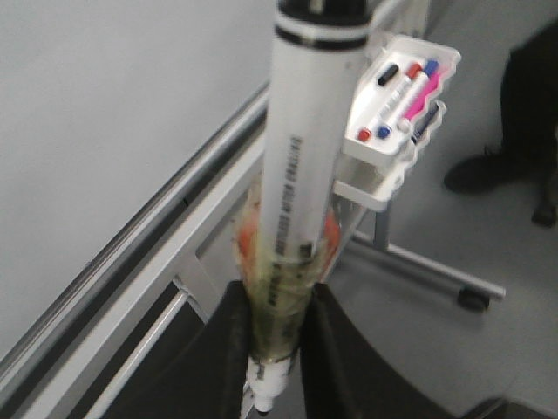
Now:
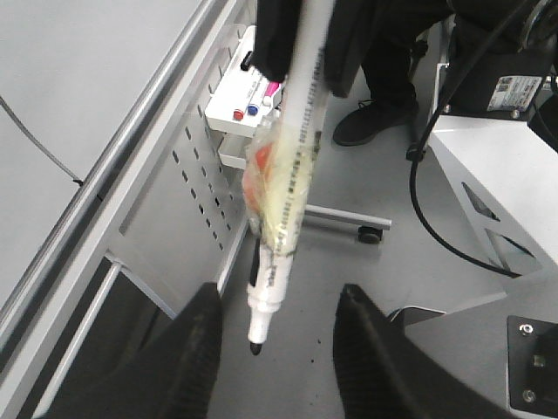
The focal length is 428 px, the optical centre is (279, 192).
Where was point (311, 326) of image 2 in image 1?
hidden
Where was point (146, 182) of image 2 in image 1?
[242, 193]
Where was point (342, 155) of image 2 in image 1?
[452, 203]
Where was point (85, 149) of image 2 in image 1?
[180, 140]
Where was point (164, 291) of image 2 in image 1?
hidden
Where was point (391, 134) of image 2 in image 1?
[518, 191]
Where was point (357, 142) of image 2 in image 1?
[474, 190]
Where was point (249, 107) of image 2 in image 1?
[380, 128]
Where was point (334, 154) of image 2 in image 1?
[443, 199]
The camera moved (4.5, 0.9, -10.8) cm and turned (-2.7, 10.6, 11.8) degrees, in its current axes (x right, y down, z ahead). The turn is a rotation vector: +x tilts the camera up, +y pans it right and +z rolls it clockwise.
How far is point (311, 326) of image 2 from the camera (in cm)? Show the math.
Same point in image 1: hidden, so can't triangulate
Depth ≈ 110.4 cm
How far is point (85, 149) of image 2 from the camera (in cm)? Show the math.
Same point in image 1: (180, 140)
Lens distortion: small
Corrected for the turn = (180, 140) rotated by (2.7, -10.6, -11.8) degrees = (80, 147)
Disparity in x = 80 - 85 = -5 px, too small to triangulate
Depth ≈ 36.8 cm
